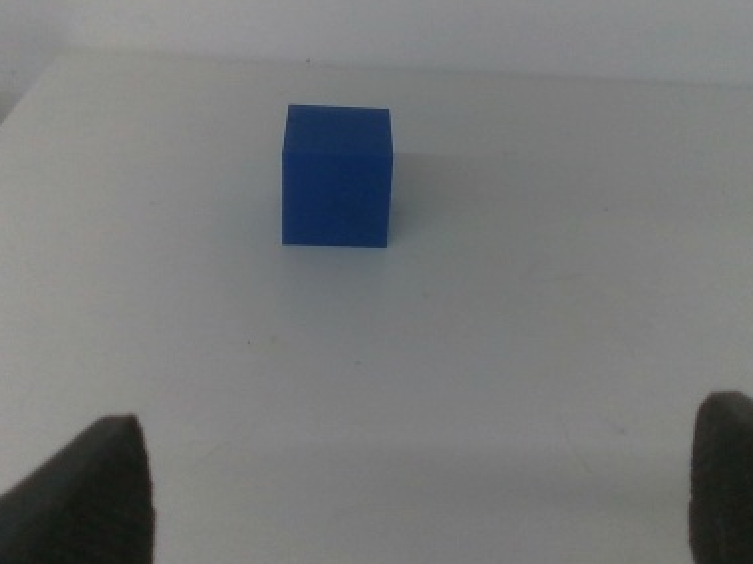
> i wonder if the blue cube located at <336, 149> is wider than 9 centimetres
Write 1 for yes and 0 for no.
0
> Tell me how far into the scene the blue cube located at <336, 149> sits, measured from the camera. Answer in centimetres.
Approximately 41.0 centimetres.
